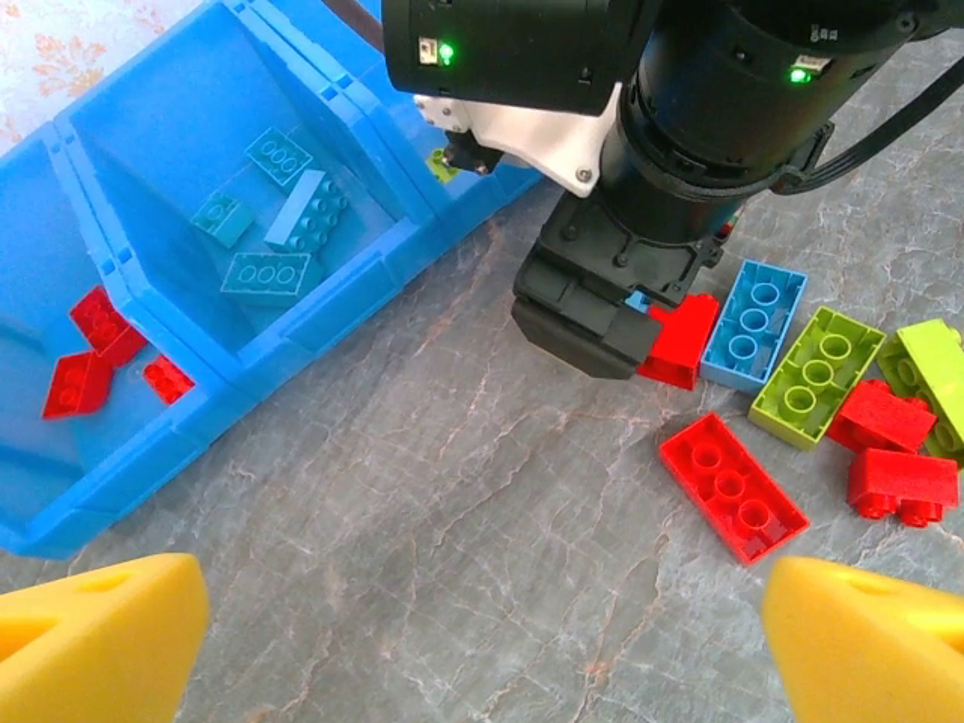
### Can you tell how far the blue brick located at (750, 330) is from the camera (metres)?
Estimated at 0.289 m.

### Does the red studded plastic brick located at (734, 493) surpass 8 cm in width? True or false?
False

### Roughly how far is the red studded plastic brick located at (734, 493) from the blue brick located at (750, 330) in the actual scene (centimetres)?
Just about 8.0 cm.

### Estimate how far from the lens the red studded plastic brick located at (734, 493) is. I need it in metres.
0.268 m.

